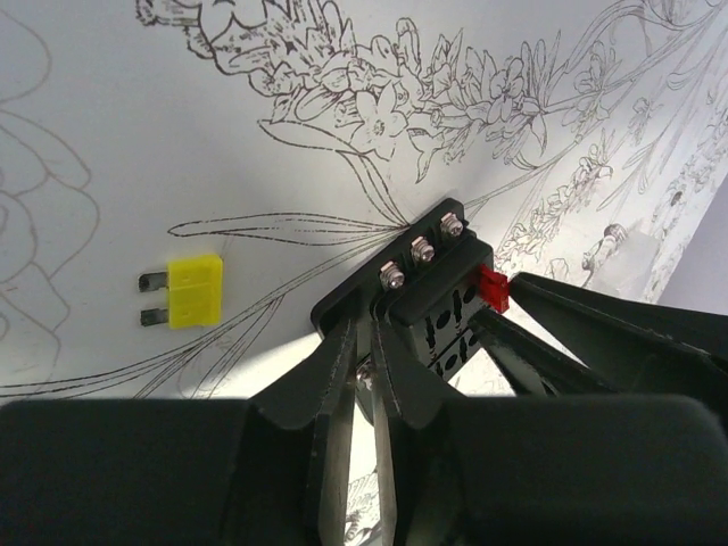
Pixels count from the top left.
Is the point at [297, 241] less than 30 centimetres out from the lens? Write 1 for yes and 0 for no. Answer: 1
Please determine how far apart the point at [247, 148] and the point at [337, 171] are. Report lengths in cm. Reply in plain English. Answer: The distance is about 2.9 centimetres.
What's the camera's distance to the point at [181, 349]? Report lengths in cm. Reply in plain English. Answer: Somewhere near 11.9 centimetres.
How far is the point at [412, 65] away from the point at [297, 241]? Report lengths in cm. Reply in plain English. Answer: About 6.0 centimetres apart.
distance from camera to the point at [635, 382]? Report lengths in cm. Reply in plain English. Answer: Its depth is about 14.2 centimetres.
